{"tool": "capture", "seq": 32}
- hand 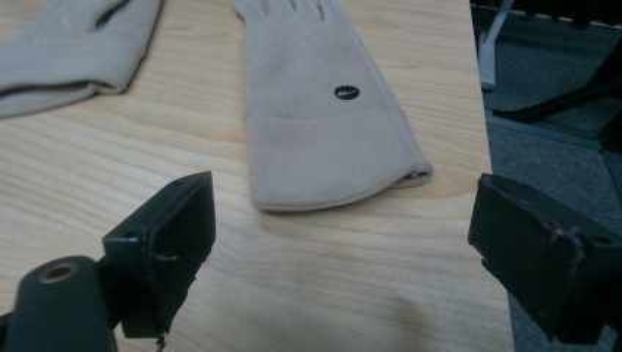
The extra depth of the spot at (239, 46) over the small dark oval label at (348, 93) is 5.5 cm.
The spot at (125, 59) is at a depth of 20.6 cm.
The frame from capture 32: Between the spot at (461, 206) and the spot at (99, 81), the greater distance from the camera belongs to the spot at (99, 81).
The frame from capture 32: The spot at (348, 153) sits 15.6 cm from the camera.
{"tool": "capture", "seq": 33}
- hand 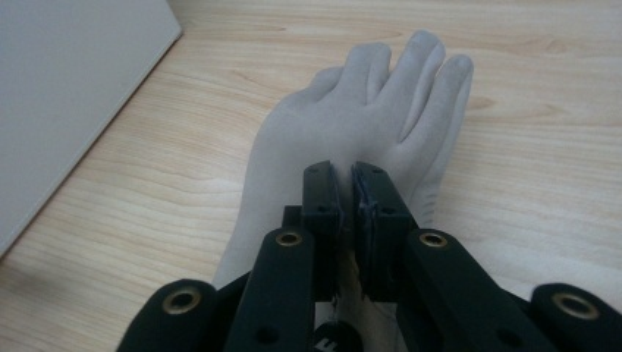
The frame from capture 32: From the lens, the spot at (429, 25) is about 27.5 cm away.
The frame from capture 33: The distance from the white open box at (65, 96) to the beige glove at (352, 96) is 19.9 cm.
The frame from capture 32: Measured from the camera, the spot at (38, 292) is 5.3 cm away.
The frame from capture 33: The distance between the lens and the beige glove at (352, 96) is 12.2 cm.
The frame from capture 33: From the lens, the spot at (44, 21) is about 19.0 cm away.
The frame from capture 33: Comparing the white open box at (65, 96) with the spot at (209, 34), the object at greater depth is the spot at (209, 34).
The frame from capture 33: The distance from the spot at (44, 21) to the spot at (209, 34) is 12.5 cm.
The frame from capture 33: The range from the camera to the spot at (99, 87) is 22.8 cm.
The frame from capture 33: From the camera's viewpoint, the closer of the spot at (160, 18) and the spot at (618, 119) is the spot at (618, 119).
